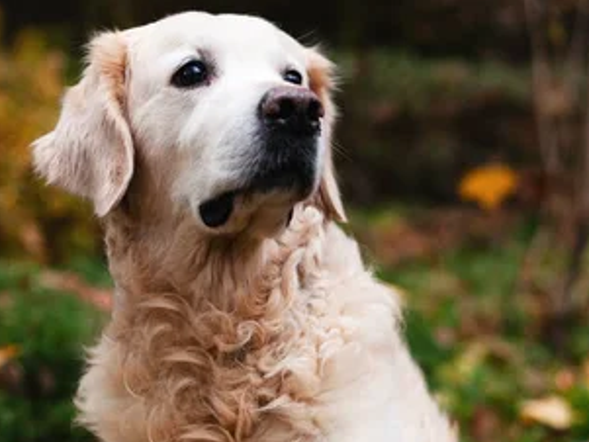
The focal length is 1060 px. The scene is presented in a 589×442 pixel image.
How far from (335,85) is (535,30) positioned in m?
3.57

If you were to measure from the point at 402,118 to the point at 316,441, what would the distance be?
23.2 ft

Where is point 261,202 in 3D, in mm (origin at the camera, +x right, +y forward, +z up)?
(-73, 2348, 41)

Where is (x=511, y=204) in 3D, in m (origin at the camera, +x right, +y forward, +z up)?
(1.93, 9.31, 0.15)

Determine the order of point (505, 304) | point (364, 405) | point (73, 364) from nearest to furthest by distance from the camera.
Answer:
point (364, 405) < point (73, 364) < point (505, 304)

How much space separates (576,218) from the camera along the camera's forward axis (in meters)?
5.71

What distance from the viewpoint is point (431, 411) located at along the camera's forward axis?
2.71m

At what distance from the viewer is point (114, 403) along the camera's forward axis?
255cm

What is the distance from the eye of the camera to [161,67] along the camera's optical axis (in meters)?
2.54

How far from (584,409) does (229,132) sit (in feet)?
8.57

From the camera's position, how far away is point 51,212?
22.1ft

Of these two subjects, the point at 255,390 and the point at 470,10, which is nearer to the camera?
the point at 255,390

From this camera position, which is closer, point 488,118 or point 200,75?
point 200,75

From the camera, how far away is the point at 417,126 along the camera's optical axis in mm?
9212

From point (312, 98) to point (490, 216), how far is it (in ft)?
23.1

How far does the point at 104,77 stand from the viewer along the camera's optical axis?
8.57 ft

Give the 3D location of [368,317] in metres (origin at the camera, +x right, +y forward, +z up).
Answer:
(0.18, 2.52, -0.23)

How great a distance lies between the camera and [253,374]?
2416 millimetres

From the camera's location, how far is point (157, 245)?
2.57m

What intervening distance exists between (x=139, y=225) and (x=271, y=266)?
37 cm

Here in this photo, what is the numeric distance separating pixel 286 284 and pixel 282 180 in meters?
0.29

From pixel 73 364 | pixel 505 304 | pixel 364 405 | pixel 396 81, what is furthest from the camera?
pixel 396 81

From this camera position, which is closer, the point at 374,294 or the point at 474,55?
the point at 374,294
